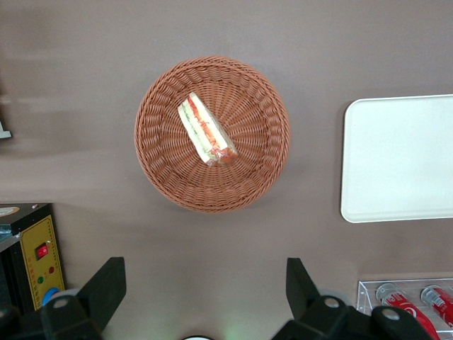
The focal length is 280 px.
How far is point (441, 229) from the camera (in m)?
0.620
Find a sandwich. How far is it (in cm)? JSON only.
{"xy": [204, 130], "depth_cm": 47.0}
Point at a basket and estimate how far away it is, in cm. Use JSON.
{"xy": [261, 142], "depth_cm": 56.4}
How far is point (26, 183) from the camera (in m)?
0.594
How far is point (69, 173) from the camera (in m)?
0.590
